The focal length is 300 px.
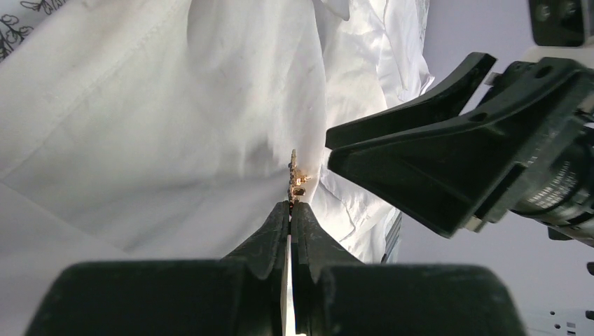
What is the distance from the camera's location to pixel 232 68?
0.510ft

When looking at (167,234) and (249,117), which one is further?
(249,117)

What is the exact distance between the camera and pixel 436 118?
20.6cm

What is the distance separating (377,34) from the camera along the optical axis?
34.2 cm

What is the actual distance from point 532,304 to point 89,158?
3.151 ft

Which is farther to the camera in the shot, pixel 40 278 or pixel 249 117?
pixel 249 117

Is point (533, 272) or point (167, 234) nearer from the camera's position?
point (167, 234)

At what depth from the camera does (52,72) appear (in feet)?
0.303

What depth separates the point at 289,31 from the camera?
189 mm

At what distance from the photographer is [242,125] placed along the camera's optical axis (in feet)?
0.558

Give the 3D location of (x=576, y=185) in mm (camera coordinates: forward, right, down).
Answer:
(169, 158, 8)

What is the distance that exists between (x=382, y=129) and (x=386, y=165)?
5.1cm

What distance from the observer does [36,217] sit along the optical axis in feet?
0.305

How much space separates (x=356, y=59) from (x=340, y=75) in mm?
29

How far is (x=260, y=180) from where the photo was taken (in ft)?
0.644

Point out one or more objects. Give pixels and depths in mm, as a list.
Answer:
- creased white shirt (141, 105): 118 mm

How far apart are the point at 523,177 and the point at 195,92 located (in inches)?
6.69

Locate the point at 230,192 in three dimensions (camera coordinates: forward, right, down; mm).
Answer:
(173, -39, 12)
